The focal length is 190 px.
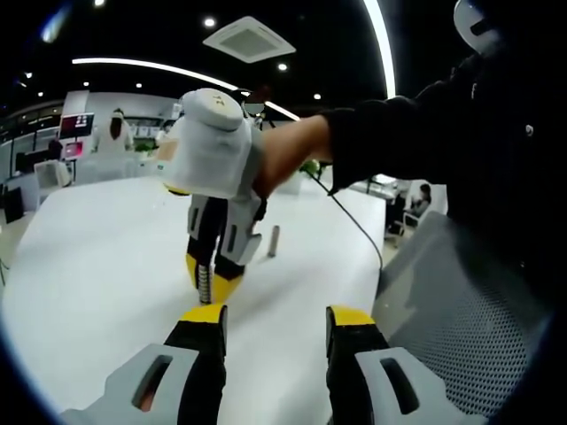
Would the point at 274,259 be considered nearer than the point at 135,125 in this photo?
Yes

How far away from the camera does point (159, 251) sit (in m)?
0.272

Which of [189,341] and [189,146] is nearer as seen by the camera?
[189,341]

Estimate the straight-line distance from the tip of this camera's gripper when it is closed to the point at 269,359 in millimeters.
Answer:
84

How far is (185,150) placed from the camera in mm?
98

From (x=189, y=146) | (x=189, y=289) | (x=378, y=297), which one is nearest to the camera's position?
(x=189, y=146)

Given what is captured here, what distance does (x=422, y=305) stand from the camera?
168mm

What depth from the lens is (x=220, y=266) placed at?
173mm

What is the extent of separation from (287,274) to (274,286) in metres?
0.043

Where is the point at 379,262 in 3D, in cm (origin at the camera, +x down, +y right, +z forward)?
(10.2, 22.6, 38.1)

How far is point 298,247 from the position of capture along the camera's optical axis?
0.396 metres

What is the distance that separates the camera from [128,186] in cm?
64.6

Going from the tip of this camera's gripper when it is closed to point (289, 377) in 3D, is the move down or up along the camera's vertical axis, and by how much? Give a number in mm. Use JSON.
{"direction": "down", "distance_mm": 87}

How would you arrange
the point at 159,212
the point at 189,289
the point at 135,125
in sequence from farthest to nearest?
1. the point at 135,125
2. the point at 159,212
3. the point at 189,289

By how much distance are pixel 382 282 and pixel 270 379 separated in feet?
0.930

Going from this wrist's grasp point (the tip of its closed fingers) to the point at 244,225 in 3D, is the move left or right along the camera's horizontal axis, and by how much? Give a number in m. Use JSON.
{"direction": "left", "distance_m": 0.034}

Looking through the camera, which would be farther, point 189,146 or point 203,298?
point 203,298

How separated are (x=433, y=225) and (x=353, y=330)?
29.1 cm

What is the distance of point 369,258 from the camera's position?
0.390 metres

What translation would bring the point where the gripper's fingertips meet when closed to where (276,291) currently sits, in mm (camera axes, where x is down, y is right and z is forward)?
(44, -10, 132)

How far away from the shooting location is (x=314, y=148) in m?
0.180

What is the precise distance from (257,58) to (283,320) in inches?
124.80

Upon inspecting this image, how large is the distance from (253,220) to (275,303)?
5.08 inches

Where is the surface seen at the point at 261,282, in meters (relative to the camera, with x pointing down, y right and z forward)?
(0.094, -0.029, 0.262)

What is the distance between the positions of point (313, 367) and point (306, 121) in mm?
249

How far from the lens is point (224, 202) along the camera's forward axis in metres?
0.183

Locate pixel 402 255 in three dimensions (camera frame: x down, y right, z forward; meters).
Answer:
(0.072, 0.237, 0.306)
